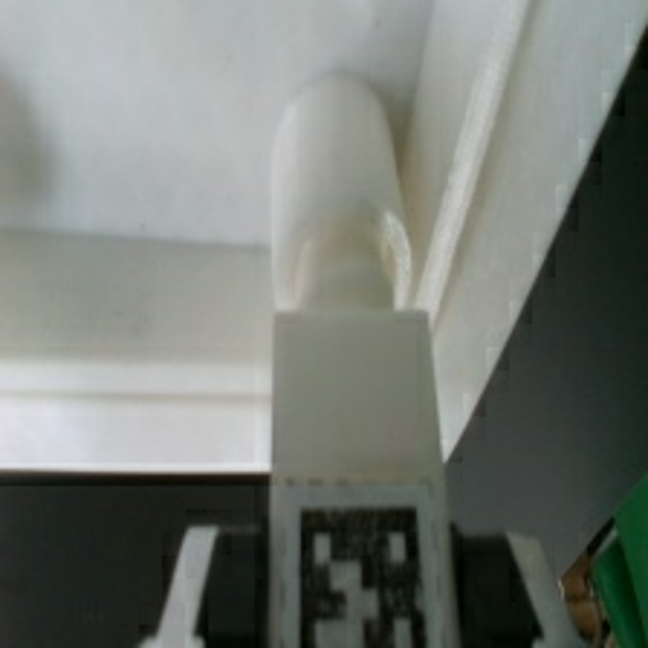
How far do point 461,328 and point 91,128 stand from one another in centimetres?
9.8

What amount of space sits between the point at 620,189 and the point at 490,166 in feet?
0.245

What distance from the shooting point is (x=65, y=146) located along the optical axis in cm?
11.4

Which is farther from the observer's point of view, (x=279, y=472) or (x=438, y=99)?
(x=438, y=99)

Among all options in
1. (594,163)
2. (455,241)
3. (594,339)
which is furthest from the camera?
(594,339)

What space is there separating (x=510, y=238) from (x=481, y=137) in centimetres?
2.1

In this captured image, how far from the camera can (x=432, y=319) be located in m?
0.118

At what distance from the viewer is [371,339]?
0.081m

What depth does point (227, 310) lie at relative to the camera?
12.6 cm

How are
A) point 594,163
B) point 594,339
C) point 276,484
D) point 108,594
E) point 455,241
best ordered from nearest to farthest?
point 276,484 → point 455,241 → point 594,163 → point 594,339 → point 108,594

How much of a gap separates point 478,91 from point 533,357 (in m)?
0.109

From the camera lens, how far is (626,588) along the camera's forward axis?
0.433m

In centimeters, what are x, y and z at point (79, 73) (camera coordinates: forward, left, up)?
(10.7, 5.8, 3.2)

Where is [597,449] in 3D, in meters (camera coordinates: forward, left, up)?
(0.221, -0.130, -0.036)

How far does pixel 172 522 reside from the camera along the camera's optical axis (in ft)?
0.678

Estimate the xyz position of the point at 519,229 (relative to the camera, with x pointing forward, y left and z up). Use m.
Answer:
(0.107, -0.045, 0.012)

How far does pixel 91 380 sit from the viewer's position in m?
0.115

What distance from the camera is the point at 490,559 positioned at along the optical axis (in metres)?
0.077

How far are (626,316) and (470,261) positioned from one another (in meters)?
0.103

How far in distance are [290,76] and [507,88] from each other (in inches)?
1.99

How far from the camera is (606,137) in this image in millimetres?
135

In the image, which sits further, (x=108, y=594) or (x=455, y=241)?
(x=108, y=594)

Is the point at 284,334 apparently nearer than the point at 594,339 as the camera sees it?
Yes
